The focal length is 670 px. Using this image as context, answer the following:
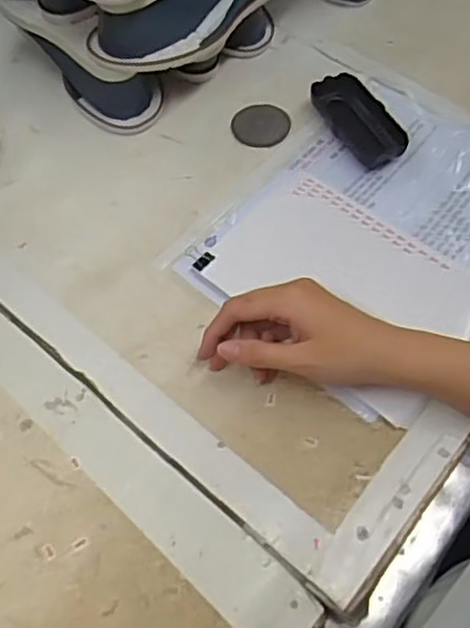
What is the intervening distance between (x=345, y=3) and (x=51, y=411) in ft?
1.818

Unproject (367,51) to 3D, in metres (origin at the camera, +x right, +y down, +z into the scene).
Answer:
(0.143, -0.282, 0.697)

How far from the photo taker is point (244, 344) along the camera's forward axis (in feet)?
1.582

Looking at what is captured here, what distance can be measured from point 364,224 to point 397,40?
0.253 metres

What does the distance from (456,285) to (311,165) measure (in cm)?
17.6

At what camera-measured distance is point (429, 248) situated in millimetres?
572

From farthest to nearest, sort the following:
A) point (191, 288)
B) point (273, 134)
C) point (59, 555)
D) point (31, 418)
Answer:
1. point (273, 134)
2. point (191, 288)
3. point (31, 418)
4. point (59, 555)

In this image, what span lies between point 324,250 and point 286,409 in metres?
0.146

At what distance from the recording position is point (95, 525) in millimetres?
471

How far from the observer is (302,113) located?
2.143ft

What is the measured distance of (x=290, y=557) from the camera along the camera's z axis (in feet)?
1.499

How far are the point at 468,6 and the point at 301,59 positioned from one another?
215 mm

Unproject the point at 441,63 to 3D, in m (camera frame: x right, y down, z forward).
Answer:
(0.218, -0.264, 0.686)

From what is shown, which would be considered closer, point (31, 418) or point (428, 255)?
point (31, 418)

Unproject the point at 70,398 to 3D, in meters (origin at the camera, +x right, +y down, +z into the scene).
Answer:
(-0.125, 0.064, 0.516)

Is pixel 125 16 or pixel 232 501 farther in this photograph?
pixel 125 16

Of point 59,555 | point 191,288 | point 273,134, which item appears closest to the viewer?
point 59,555

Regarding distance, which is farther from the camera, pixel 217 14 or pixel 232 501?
pixel 217 14

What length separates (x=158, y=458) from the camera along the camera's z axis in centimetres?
49.1

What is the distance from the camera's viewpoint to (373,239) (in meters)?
0.574

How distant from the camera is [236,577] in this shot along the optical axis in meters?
0.460

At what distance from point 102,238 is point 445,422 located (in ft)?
1.054

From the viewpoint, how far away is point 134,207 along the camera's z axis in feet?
1.982
